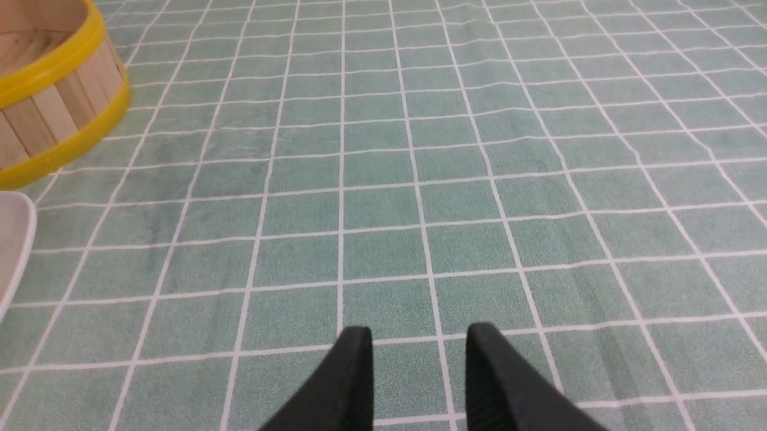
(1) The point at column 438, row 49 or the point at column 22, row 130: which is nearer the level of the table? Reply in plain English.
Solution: The point at column 438, row 49 is lower.
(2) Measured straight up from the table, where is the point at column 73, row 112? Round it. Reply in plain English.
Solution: Its height is 3 cm.
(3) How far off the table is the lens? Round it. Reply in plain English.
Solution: The camera is at 22 cm.
